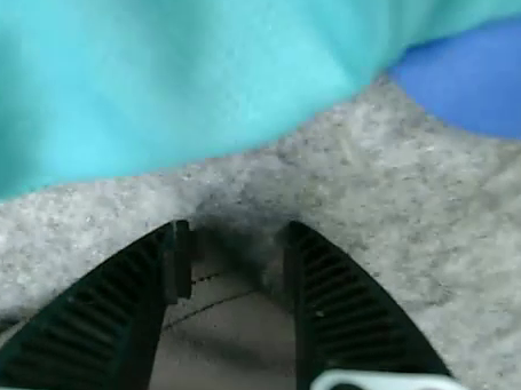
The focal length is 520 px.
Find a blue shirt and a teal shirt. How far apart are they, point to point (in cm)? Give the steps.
Blue shirt: at (498, 78), depth ≈ 9.7 cm
Teal shirt: at (142, 21), depth ≈ 9.4 cm
Offset across the image ≈ 6.7 cm
Depth offset = 9.7 - 9.4 = 0.3 cm
Total distance = √(offset across the image² + depth offset²) = √(6.7² + 0.3²) = 6.7 cm
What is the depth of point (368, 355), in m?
0.086
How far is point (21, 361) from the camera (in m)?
0.084
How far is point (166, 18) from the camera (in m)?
0.094
